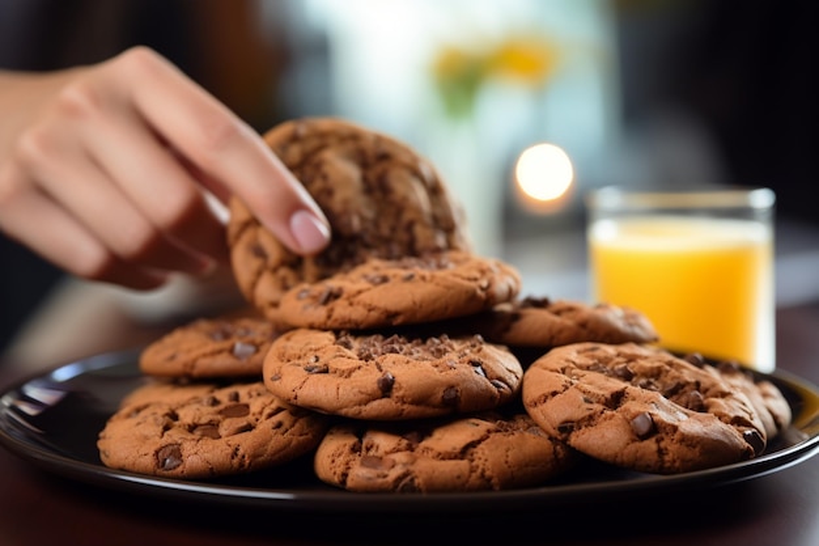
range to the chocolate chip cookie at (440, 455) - 40.7cm
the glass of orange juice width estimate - 7.3cm
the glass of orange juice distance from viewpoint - 64.5cm
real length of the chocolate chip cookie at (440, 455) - 7.4cm
